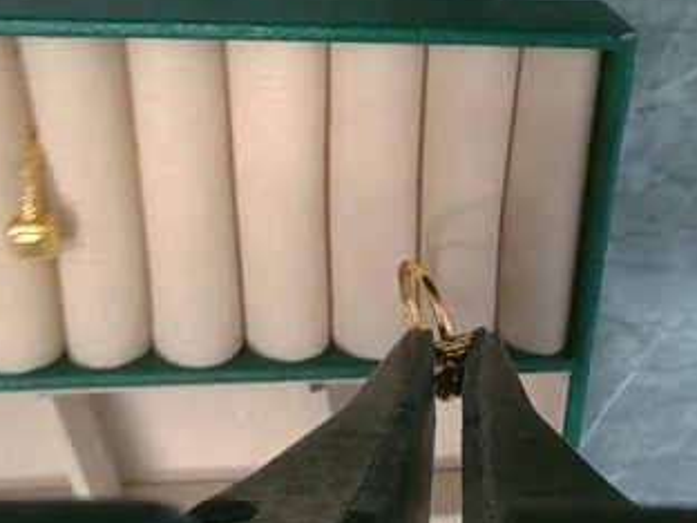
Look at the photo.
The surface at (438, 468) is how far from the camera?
It's about 0.114 m away.
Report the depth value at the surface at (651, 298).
0.191 m.
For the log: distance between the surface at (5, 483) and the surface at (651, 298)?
Approximately 0.149 m.
